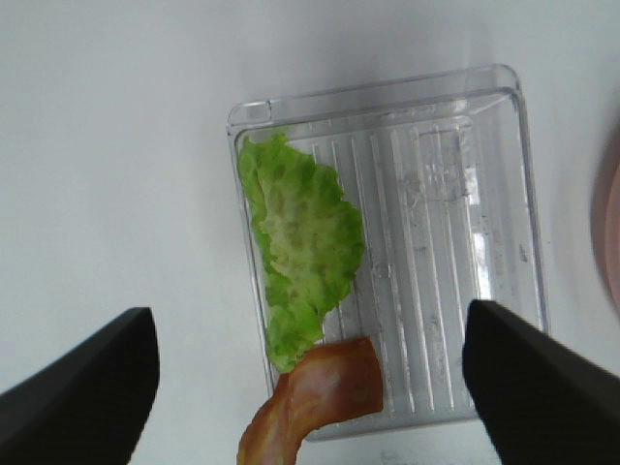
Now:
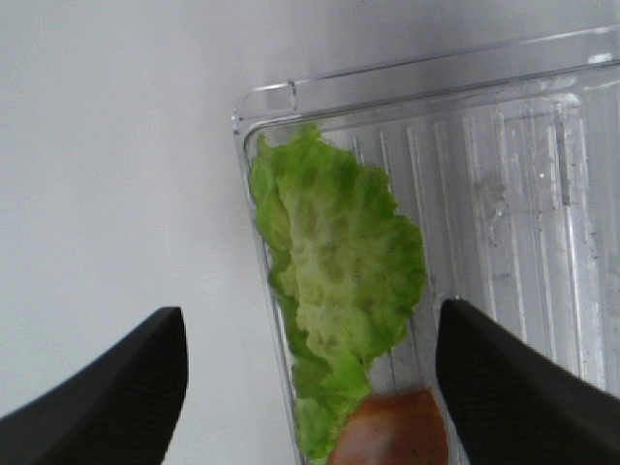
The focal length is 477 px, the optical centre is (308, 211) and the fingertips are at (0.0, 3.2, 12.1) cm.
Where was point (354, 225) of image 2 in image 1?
[312, 208]
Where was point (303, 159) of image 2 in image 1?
[275, 158]
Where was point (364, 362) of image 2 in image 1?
[319, 314]
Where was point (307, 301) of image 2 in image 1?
[276, 263]
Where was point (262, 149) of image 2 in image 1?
[247, 144]
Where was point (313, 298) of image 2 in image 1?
[281, 261]
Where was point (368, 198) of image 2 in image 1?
[322, 188]
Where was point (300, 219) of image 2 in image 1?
[272, 201]
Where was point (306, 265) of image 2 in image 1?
[276, 236]
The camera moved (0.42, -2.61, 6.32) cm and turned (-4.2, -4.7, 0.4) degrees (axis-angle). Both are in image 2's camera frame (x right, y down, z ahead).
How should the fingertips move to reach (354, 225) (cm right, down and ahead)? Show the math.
Match in image 1: (312, 208)
Lens distortion: small
Corrected for the turn = (312, 208) rotated by (4.2, 4.7, -0.4) degrees = (351, 173)
Shift in y = 173 − 225 = -52 px
Pixels from centre = 173 − 211 = -38 px
Depth = (focal length × move down − pixels from centre × move ahead) ÷ shift = (477 × (-2.61) − (-38) × 6.32) ÷ (-52) = (-1244.97 − (-240.16)) ÷ (-52) = -1004.81 ÷ (-52) = 19.3 cm
Right of the camera = (x − centre x) × depth ÷ focal length = (354 − 308) × 19.3 ÷ 477 = 1.9 cm
Down from the camera = (y − centre y) × depth ÷ focal length = (225 − 211) × 19.3 ÷ 477 = 0.6 cm
From the fingertips = (right, down, depth) − fingertips = (1.9, 0.6, 19.3) − (0.0, 3.2, 12.1) = (1.9, -2.6, 7.2) cm
Would the fingertips close on that exact spot? no
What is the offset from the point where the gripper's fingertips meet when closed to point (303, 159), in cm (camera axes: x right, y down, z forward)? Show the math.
Match in image 1: (275, 158)
Lens distortion: small
Corrected for the turn = (275, 158) rotated by (4.2, 4.7, -0.4) degrees = (314, 122)
Shift in y = 122 − 159 = -37 px
Pixels from centre = 122 − 211 = -89 px
Depth = (focal length × move down − pixels from centre × move ahead) ÷ shift = (477 × (-2.61) − (-89) × 6.32) ÷ (-37) = (-1244.97 − (-562.48)) ÷ (-37) = -682.49 ÷ (-37) = 18.4 cm
Right of the camera = (x − centre x) × depth ÷ focal length = (303 − 308) × 18.4 ÷ 477 = -0.2 cm
Down from the camera = (y − centre y) × depth ÷ focal length = (159 − 211) × 18.4 ÷ 477 = -2.0 cm
From the fingertips = (right, down, depth) − fingertips = (-0.2, -2.0, 18.4) − (0.0, 3.2, 12.1) = (-0.2, -5.2, 6.3) cm
Would the fingertips close on that exact spot? no
